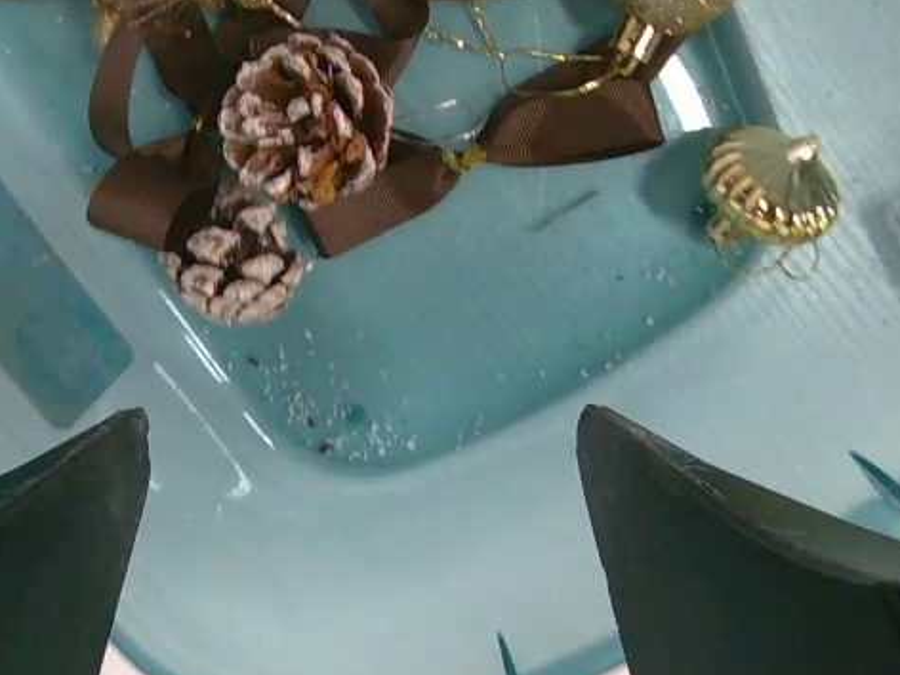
- Which side edge of the image, left or right, would the pinecone at [307, 117] reach if pushed sideways along the longest route out?
- Right
- In standard image coordinates, is the x value of the pinecone at [307, 117] less than half the image width?
- Yes
